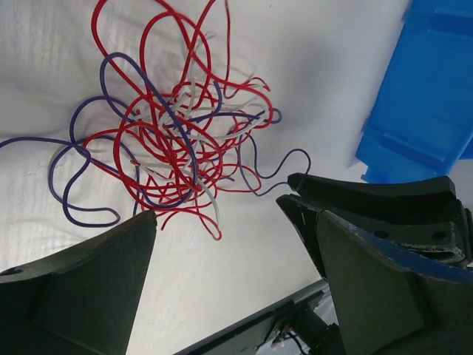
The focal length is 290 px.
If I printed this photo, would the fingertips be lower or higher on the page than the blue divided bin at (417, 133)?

Lower.

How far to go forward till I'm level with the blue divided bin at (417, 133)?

Roughly 17.6 cm.

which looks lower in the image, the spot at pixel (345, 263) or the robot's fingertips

The spot at pixel (345, 263).

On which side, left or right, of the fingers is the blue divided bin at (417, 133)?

Right.

